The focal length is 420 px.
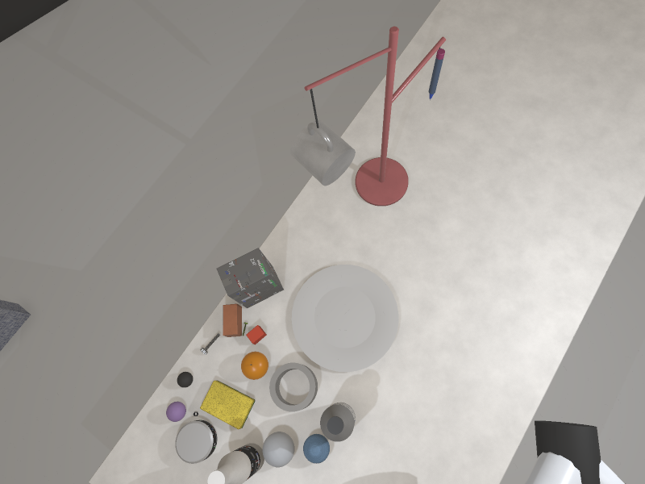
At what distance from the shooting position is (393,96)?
794 mm

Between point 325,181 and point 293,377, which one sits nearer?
point 325,181

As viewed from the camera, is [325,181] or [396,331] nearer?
[325,181]

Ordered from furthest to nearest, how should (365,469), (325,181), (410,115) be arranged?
(410,115)
(365,469)
(325,181)

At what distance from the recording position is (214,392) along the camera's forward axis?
95.6 cm

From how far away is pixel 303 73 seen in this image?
2130 mm

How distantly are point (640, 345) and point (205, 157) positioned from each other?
1975 mm

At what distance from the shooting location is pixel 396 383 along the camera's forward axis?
3.117 ft

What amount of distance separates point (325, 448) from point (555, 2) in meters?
1.37

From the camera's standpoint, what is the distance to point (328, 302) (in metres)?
1.02

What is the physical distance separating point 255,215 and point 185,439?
1.13 m

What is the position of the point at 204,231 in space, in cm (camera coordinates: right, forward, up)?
(-53.2, 190.5, 4.9)

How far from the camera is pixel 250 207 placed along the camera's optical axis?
1921 mm

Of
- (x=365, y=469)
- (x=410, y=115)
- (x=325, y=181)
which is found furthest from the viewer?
(x=410, y=115)

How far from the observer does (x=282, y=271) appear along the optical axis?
3.474 feet

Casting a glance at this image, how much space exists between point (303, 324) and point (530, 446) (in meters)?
1.08

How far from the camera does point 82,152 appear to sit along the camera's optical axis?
2104 millimetres

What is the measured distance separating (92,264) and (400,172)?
150.4cm

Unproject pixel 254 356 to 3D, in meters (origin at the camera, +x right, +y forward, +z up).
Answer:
(-0.152, 0.946, -0.257)

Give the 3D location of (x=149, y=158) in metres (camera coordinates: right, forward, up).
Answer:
(-0.840, 2.056, 0.406)

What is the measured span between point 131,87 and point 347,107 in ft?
3.73

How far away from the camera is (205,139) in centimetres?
206.1
